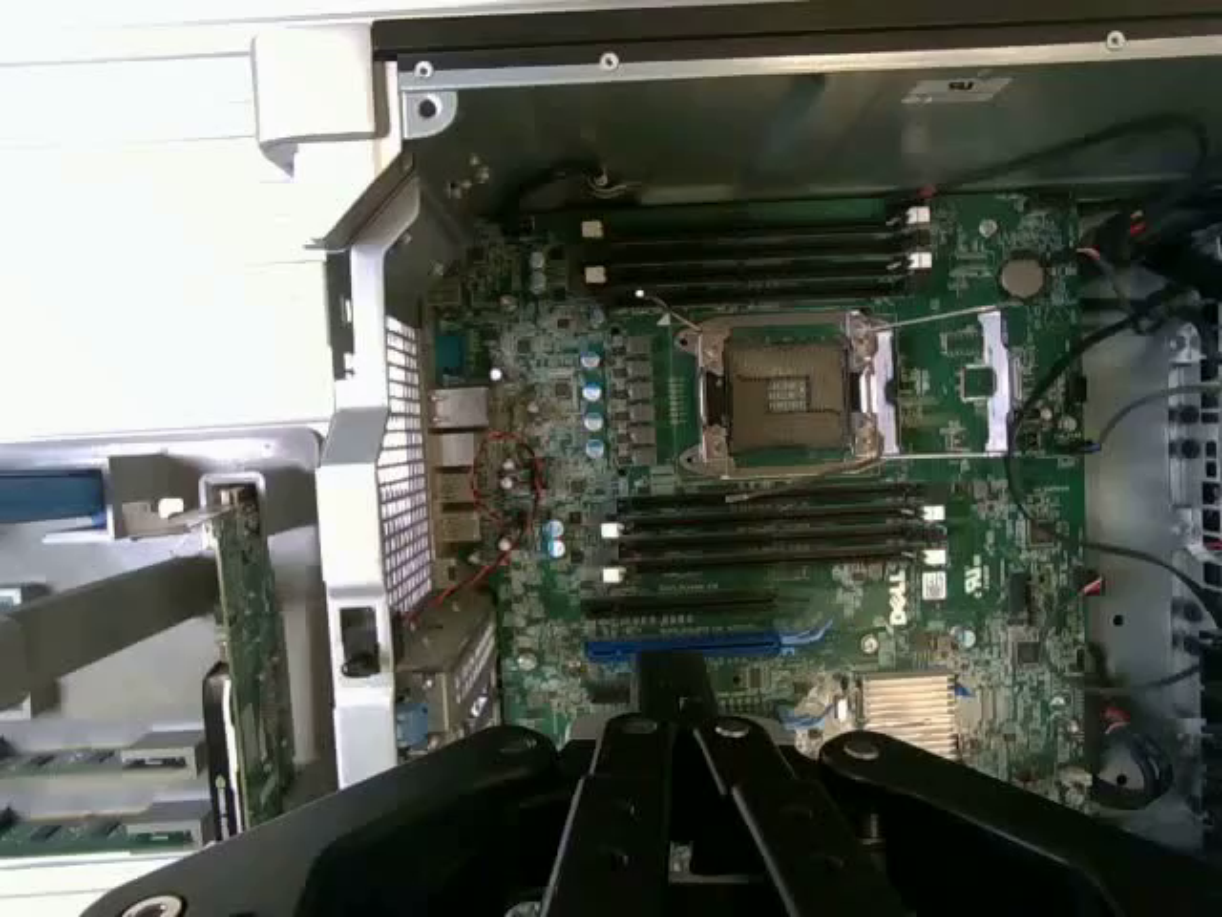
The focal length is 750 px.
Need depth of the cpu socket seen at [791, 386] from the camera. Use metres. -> approx. 0.36 m
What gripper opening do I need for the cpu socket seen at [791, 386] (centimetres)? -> approx. 9 cm
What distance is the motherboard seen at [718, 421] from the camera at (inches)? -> approx. 14 in
